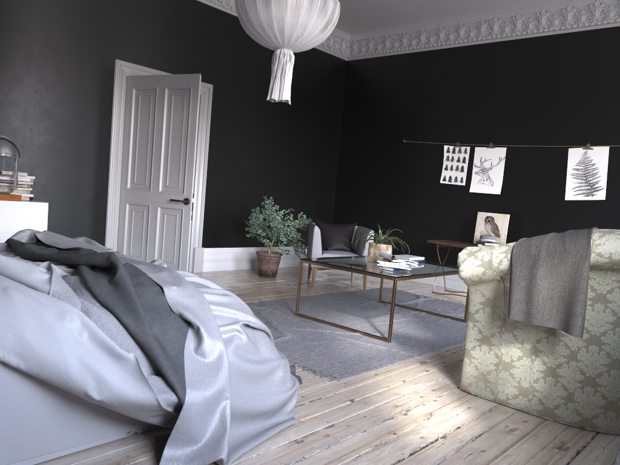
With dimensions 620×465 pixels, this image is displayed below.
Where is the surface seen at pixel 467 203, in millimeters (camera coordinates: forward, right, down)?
(7771, 2274, -572)

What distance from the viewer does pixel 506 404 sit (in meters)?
3.26

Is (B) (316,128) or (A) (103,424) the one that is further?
(B) (316,128)

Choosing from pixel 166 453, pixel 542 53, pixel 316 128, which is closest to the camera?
pixel 166 453

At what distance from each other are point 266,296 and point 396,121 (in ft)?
13.3

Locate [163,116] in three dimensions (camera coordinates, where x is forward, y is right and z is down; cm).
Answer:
(605, -165, -143)

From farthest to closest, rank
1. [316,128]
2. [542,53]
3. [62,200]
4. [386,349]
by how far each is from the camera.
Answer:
[316,128] → [542,53] → [62,200] → [386,349]

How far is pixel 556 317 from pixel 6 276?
8.80ft

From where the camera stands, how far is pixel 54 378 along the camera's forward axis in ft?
6.71

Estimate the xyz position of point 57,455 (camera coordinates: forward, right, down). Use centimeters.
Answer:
(222, -104, 88)

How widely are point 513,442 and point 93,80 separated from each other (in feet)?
18.1

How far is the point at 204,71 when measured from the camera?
23.2ft

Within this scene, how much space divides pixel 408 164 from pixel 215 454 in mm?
6808

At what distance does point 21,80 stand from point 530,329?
5.28m

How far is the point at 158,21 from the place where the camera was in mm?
6498

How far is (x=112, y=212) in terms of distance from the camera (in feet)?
20.8

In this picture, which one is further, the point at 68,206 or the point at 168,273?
the point at 68,206

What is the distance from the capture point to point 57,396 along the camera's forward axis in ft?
7.13

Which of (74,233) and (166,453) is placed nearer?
(166,453)

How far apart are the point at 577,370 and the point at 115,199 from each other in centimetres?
522

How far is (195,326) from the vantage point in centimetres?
245

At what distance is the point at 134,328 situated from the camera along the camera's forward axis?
2.27 metres

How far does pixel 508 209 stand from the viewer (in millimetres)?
7364
